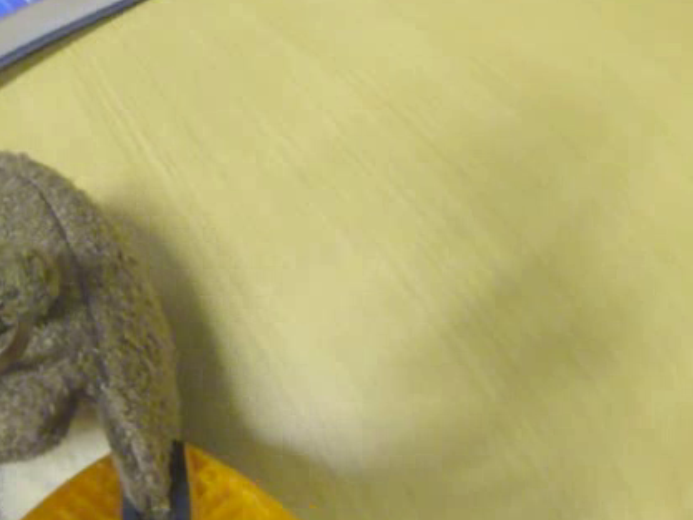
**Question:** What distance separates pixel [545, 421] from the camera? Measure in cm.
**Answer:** Depth: 20.1 cm.

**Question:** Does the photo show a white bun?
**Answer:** Nope.

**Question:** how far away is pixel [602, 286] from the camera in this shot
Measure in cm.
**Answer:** I'd estimate 22.3 cm.

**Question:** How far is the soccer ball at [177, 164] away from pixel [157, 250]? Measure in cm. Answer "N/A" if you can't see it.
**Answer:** N/A

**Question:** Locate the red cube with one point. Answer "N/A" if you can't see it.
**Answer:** N/A

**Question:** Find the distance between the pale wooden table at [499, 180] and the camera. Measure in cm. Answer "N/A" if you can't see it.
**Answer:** The camera is 24.6 cm from the pale wooden table at [499, 180].

